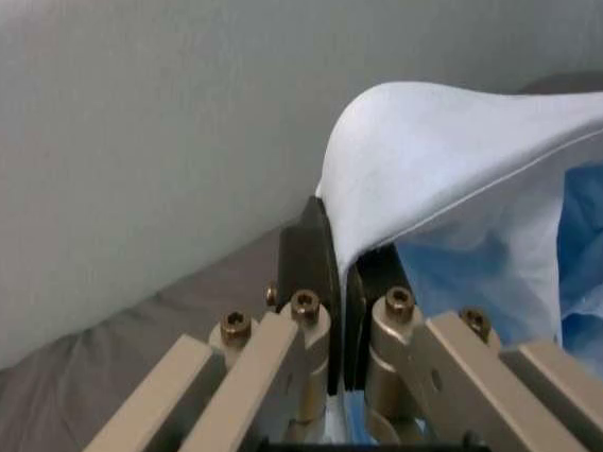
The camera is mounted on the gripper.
What's the z-distance of the spot at (253,232) from the camera in inches?
23.6 in
What's the distance to the spot at (503,368) from the camera position in inches?
2.7 in
Find the real distance, not the image one, between the spot at (503,368) and the spot at (253,232). Give it in inches.
21.4 in
distance from camera to the spot at (155,90) in inches?
17.7 in
please estimate depth for the spot at (193,240)
Give it in inches.
22.4 in
Not the pixel distance, the real one: how far is the spot at (32,290) from the spot at (464,3) in inches?
29.3 in
Give the depth of the spot at (32,290) relative to the camera. Give it in inches.
20.1 in
